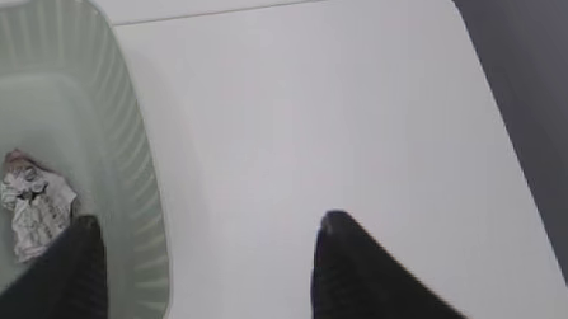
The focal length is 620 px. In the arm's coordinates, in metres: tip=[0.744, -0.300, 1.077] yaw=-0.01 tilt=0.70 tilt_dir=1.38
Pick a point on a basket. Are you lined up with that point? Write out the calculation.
Basket: pixel (135, 200)
Spot straight below the gripper: (132, 255)
Error right in the image: about 0.001 m
Error up in the image: about 0.033 m
Image right, in the arm's axes = (cos(yaw), sin(yaw)) = (cos(-0.01), sin(-0.01)) = (1.000, -0.010)
Image up, in the arm's axes = (-sin(yaw), cos(yaw)) = (0.010, 1.000)
Move = error right * image right + error up * image up = 0.001 * (1.000, -0.010) + 0.033 * (0.010, 1.000) = (0.001, 0.033) m
Target = tip + move = (0.744, -0.300) + (0.001, 0.033) = (0.745, -0.267) m
Distance to move = sqrt(0.001^2 + 0.033^2) = 0.033 m
Lined up (within 0.02 m)? 0.033 >= 0.02, so no
